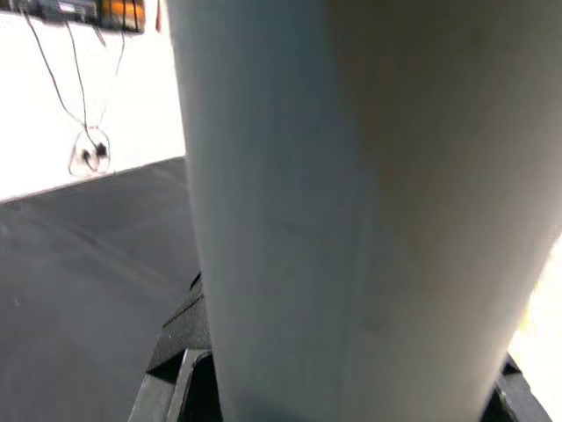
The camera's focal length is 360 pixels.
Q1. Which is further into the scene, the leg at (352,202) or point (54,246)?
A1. point (54,246)

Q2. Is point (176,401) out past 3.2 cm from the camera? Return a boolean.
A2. true

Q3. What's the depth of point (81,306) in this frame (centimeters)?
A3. 33.6 cm

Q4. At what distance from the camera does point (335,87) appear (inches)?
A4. 1.5 in

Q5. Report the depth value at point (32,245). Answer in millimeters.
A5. 401 mm

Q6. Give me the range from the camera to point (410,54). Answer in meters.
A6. 0.038 m

